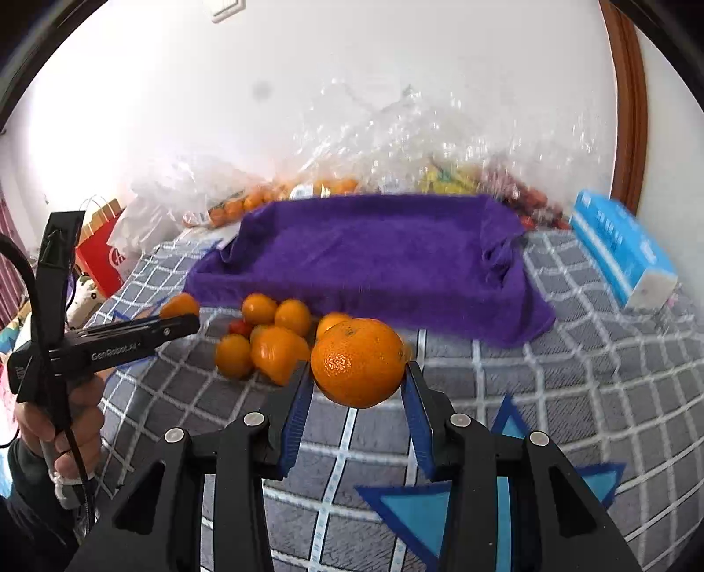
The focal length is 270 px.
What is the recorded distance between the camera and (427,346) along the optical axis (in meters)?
0.200

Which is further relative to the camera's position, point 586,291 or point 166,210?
point 166,210

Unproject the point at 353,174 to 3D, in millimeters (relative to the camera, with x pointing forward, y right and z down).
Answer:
(431, -5, -216)

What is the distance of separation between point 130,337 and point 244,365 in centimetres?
9.3

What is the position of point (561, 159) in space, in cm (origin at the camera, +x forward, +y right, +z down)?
(31.5, 34.6, -23.9)

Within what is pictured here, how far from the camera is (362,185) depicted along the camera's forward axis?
16.30 inches

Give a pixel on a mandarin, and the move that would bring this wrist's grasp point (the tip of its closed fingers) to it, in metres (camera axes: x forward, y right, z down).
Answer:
(357, 361), offset (-0.026, -0.001, -0.013)

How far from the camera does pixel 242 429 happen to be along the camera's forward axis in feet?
0.223

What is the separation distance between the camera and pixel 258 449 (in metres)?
0.065

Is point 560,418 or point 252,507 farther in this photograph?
point 560,418

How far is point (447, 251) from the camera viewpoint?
0.940ft

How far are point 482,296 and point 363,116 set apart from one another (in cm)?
37.5

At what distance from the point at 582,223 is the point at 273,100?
1.878ft

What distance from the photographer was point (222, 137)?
0.485m

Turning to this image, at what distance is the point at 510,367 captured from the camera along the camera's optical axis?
0.167 meters

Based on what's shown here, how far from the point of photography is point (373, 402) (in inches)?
4.13

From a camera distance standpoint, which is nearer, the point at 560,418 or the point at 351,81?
the point at 560,418

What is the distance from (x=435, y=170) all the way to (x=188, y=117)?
1.945 feet
